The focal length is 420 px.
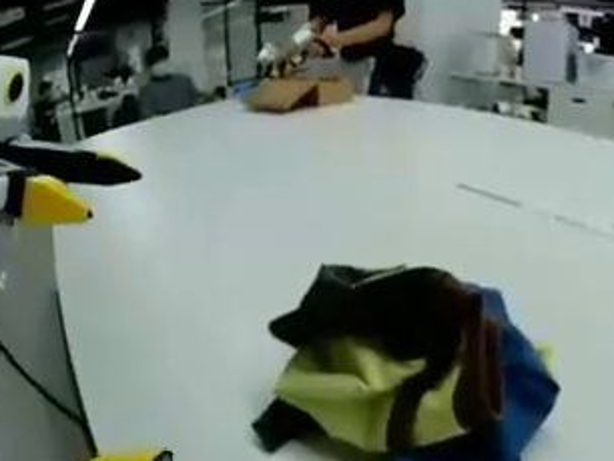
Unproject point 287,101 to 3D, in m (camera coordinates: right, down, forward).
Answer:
(-0.076, -0.425, 1.365)

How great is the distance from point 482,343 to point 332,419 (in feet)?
0.337

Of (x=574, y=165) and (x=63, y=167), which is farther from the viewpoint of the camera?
(x=574, y=165)

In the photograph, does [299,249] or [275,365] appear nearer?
[275,365]

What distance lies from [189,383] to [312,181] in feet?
1.484

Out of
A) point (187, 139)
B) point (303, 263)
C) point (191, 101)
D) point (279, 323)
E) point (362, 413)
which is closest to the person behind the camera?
point (362, 413)

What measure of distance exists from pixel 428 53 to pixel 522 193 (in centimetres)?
249.7

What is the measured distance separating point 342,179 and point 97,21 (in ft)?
18.686

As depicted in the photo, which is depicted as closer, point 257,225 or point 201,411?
point 201,411

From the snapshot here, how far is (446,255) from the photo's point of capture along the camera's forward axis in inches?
16.99

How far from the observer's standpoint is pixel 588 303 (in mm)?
320

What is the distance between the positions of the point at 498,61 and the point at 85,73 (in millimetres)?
4944

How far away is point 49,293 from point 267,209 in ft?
1.088

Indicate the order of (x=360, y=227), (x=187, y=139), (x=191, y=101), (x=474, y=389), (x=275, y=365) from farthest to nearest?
(x=191, y=101) → (x=187, y=139) → (x=360, y=227) → (x=275, y=365) → (x=474, y=389)

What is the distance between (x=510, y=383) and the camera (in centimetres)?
21.7

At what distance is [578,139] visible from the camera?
85.6 cm

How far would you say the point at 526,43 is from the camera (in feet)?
7.104

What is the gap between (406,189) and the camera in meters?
0.623

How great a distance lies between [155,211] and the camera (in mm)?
668

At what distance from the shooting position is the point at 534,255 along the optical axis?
1.355ft

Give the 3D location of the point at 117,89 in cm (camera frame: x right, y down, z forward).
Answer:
(-249.2, -178.8, 484.8)

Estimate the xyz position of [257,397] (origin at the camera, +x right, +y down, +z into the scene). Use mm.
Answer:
(-38, 115, 282)

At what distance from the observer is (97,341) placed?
0.378 meters
